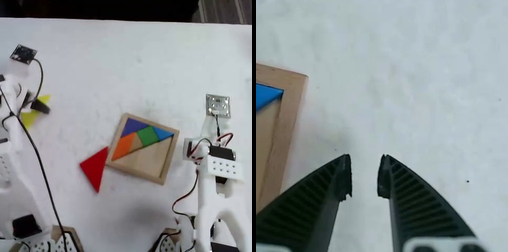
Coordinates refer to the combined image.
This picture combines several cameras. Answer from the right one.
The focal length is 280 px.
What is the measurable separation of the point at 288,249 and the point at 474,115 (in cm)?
11.4

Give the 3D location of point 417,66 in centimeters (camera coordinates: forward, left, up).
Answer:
(15.1, -1.9, 3.2)

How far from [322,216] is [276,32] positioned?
10.2cm

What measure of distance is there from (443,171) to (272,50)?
0.365 feet

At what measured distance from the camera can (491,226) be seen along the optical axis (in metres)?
0.155

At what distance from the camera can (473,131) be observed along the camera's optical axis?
0.504 feet

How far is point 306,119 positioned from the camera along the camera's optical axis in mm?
147

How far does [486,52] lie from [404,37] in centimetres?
4.4

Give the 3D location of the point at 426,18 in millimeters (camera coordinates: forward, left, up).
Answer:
(151, -23, 57)

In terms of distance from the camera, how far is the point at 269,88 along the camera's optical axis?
0.461ft

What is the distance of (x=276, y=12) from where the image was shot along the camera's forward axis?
146 millimetres

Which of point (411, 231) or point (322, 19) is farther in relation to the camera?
point (322, 19)

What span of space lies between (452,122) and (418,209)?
0.071m

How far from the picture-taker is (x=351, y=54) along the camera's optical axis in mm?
149

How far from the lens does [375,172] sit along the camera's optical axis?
0.151 m

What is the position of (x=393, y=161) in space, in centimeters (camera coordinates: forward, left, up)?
(12.4, -0.5, -1.6)

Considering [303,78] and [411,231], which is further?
[303,78]

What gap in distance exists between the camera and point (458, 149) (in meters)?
0.153

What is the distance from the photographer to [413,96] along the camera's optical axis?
15.1 centimetres

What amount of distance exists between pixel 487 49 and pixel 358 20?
2.73 inches

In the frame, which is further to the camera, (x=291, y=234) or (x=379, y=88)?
(x=379, y=88)
